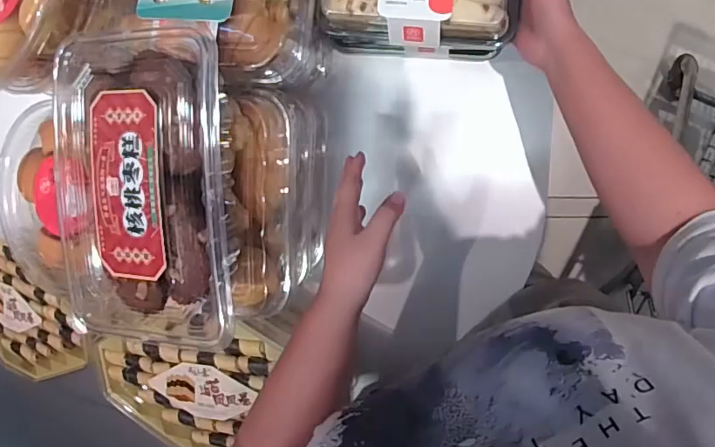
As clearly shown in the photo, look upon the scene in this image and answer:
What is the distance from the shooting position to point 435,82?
63.4 cm

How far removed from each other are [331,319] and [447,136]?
1.015 ft

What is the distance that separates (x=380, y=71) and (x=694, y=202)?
1.387 feet

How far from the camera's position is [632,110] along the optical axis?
15.40 inches

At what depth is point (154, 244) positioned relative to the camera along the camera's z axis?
15.18 inches

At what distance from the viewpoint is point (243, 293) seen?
18.71 inches

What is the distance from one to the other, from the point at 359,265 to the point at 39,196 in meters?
0.455

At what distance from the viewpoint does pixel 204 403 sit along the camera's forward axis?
58.8cm

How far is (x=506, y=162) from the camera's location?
2.096 ft

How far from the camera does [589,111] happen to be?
41.0cm

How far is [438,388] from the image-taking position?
13.34 inches

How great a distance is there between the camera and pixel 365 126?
0.659 meters

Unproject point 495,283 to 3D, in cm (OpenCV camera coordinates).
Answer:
(17.2, 7.9, 66.6)

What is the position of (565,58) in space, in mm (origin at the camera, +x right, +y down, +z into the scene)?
(180, -142, 426)

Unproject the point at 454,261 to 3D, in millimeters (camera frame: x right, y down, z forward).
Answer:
(120, 49, 670)
